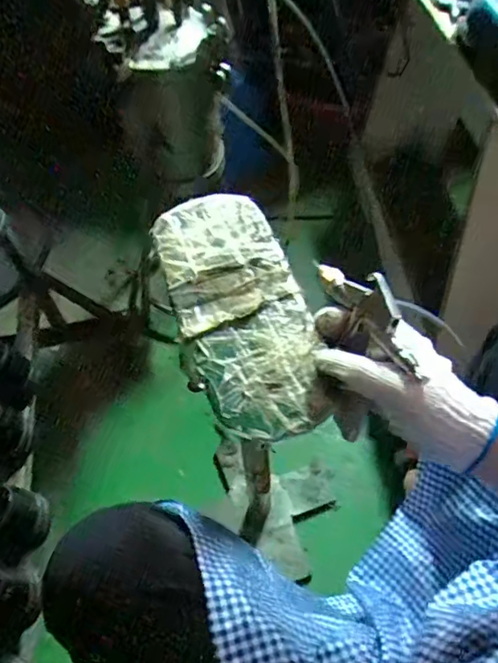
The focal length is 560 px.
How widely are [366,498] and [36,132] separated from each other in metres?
0.982

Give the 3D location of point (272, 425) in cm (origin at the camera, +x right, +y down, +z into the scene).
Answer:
(1.7, 6.8, 40.2)

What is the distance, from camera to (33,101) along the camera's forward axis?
3.611ft

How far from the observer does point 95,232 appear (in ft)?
4.385

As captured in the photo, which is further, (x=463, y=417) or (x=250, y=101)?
(x=250, y=101)

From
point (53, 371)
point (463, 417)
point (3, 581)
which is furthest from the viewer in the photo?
point (53, 371)

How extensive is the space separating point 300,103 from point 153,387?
635mm

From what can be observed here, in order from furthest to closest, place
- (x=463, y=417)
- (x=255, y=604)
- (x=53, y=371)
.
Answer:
(x=53, y=371), (x=255, y=604), (x=463, y=417)

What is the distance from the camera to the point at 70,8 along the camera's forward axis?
0.903 metres

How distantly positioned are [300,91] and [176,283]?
749 mm

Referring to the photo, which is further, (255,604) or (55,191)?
(55,191)

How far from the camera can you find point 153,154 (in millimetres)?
1027

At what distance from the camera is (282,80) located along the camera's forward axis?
40.70 inches

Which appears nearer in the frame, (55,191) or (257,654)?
(257,654)

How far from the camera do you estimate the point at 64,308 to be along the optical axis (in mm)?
1088

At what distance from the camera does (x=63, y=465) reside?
3.387ft

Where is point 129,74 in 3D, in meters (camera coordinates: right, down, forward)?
(-0.178, -0.383, 0.829)

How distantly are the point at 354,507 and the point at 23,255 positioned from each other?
0.733 m

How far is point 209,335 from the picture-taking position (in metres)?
0.441

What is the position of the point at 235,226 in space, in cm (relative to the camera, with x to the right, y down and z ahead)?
(-1.2, -9.4, 49.8)

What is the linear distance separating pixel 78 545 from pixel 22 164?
953mm

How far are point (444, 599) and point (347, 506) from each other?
1.715 feet

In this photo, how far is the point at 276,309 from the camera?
45.0cm
